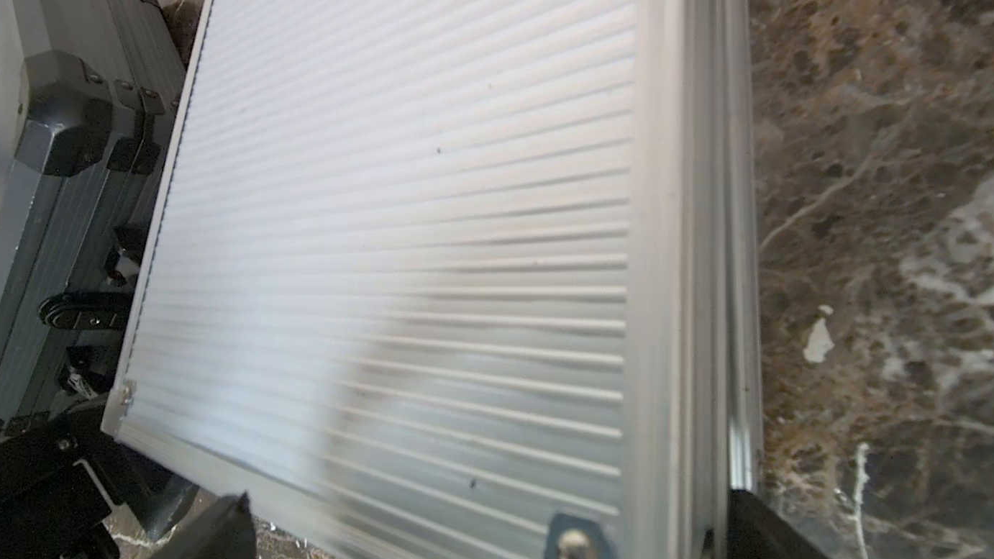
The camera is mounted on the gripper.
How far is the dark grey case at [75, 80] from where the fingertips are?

~324 mm

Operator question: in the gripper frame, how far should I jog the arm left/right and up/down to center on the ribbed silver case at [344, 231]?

left 40 mm, up 31 mm

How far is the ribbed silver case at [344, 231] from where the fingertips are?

~78 mm

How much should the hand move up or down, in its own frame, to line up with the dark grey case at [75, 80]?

up 43 mm

